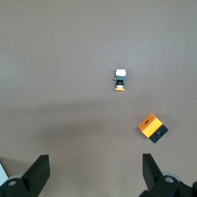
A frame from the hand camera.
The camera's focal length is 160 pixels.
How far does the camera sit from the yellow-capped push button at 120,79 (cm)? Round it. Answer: 57cm
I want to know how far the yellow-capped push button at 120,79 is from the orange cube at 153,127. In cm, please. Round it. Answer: 21cm
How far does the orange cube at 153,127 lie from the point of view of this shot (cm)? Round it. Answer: 54cm
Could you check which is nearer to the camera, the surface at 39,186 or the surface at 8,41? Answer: The surface at 39,186
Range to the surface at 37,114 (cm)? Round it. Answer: 64cm
